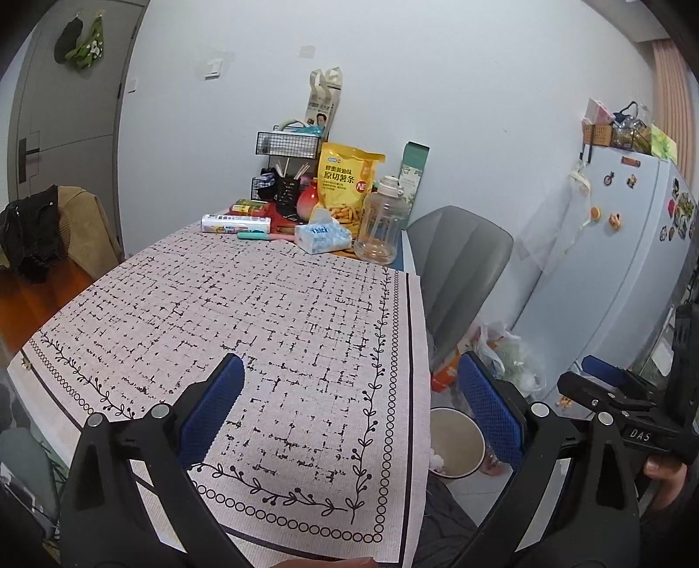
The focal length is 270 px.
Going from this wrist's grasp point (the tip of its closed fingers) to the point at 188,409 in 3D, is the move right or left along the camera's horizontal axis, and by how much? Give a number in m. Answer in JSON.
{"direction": "left", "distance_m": 0.052}

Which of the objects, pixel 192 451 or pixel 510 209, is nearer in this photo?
pixel 192 451

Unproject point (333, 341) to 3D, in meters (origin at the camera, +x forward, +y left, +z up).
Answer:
(0.429, 0.024, -0.101)

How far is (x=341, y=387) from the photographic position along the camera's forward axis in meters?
0.351

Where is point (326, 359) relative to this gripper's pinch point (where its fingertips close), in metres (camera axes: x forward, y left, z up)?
(0.260, 0.034, -0.085)

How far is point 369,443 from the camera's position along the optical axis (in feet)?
0.921

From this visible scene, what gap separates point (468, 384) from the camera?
0.102 meters

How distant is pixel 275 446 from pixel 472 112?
1.210 meters

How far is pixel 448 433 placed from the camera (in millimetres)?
724

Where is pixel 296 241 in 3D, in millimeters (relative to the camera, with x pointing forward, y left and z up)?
(717, 143, 103)

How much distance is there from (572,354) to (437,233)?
761mm

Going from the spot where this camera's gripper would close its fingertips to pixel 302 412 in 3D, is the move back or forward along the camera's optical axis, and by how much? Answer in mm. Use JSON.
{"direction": "forward", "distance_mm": 172}

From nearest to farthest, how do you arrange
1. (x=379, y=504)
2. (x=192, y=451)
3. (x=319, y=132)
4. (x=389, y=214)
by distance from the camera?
(x=192, y=451)
(x=379, y=504)
(x=389, y=214)
(x=319, y=132)

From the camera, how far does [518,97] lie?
771 mm

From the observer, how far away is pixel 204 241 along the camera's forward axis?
0.634m

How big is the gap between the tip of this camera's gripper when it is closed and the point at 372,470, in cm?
21.8

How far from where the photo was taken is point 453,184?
1.012 metres

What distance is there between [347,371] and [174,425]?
0.336 metres

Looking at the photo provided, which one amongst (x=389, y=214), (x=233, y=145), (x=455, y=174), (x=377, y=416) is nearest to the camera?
(x=377, y=416)

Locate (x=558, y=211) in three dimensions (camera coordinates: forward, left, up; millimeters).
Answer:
(918, -952, 311)

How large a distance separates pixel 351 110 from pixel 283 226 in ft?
1.942

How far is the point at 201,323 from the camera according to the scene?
15.33 inches

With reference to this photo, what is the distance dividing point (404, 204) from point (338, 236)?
0.196m

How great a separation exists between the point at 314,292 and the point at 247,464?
36.7 centimetres

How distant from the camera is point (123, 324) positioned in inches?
12.87

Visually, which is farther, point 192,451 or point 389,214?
point 389,214

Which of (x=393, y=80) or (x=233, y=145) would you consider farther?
(x=233, y=145)
